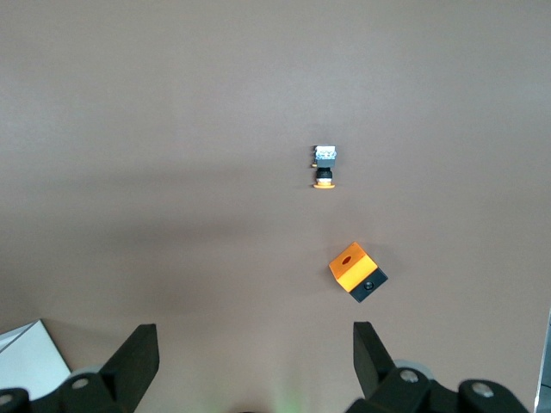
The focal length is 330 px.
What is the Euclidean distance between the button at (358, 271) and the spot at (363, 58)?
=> The actual distance between the button at (358, 271) and the spot at (363, 58) is close to 378 mm.
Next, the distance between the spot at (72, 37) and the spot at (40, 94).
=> The Euclidean distance from the spot at (72, 37) to the spot at (40, 94) measures 113 mm.
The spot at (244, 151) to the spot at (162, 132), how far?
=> A straight line from the spot at (244, 151) to the spot at (162, 132) would be 151 mm long.
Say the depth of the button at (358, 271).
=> The estimated depth of the button at (358, 271) from the camera is 593 mm.
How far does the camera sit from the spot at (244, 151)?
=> In camera coordinates, the spot at (244, 151) has a depth of 612 mm.
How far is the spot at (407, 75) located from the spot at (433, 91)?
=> Measured in 3D, the distance from the spot at (407, 75) to the spot at (433, 91) is 58 mm.
